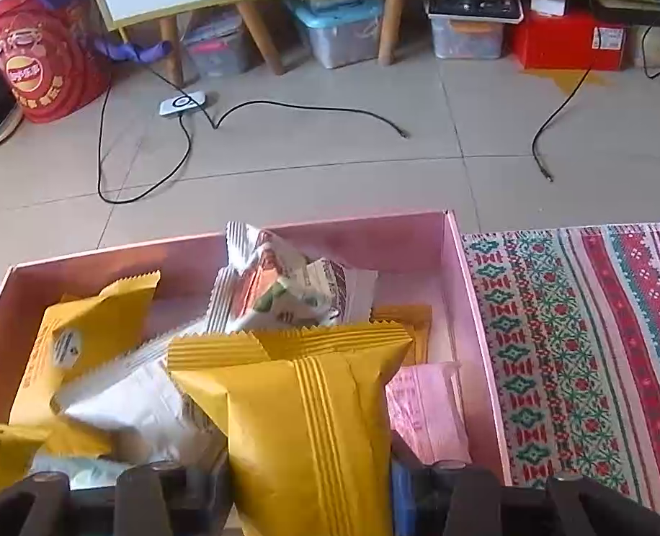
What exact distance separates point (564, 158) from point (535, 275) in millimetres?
656

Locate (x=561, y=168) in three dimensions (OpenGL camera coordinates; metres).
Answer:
(0.384, 0.170, -0.824)

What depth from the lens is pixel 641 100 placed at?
0.938m

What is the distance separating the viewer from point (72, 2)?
1.002 metres

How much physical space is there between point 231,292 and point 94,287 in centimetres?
10.9

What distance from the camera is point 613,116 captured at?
0.909 meters

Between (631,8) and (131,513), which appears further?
(631,8)

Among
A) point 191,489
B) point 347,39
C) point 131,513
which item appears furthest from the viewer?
point 347,39

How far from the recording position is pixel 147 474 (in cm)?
8.7

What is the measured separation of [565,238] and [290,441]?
245 millimetres

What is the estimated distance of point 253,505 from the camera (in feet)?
0.353

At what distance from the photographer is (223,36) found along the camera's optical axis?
1028 millimetres

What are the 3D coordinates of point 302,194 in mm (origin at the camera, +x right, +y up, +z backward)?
(-44, 118, -849)

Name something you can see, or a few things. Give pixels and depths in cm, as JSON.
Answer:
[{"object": "box", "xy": [469, 304], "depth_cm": 22.4}]

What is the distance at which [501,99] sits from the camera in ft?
3.140

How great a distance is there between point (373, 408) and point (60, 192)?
1.009m

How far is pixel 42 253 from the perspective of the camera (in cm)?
85.0

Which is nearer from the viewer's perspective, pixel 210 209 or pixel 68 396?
pixel 68 396
